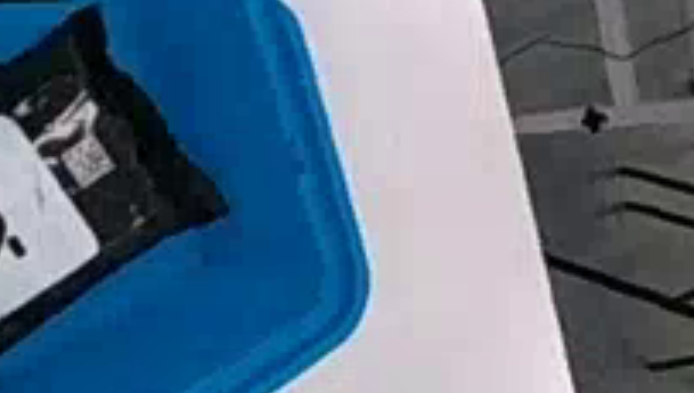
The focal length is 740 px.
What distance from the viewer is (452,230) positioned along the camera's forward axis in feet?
1.366

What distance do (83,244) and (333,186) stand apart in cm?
8.8

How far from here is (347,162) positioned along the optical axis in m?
0.368

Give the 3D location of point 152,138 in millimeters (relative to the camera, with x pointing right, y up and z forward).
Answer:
(-70, 21, 266)

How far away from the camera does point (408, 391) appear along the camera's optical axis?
398 millimetres

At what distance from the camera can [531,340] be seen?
1.525 ft

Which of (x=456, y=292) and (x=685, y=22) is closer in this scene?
(x=456, y=292)

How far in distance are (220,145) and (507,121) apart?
0.216 metres

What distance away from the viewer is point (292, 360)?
0.846 ft

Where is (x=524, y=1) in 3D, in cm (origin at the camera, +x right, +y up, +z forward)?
(39.0, 42.7, 163.1)

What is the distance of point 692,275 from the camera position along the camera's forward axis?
83.68 inches

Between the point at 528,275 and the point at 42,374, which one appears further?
the point at 528,275

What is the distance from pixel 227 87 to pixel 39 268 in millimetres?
90

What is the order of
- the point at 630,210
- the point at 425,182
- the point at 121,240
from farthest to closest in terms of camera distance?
the point at 630,210
the point at 425,182
the point at 121,240

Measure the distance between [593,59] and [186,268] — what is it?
5.466 feet

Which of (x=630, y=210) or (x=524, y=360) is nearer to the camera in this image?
(x=524, y=360)

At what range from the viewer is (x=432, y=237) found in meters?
0.407

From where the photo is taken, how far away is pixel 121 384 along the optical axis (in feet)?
0.814

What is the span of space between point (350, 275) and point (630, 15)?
5.977 feet

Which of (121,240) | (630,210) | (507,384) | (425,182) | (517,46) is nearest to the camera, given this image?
(121,240)

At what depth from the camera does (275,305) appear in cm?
28.1

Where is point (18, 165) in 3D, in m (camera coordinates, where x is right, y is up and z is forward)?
(-0.105, 0.010, 0.236)

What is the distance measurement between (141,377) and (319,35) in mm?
183
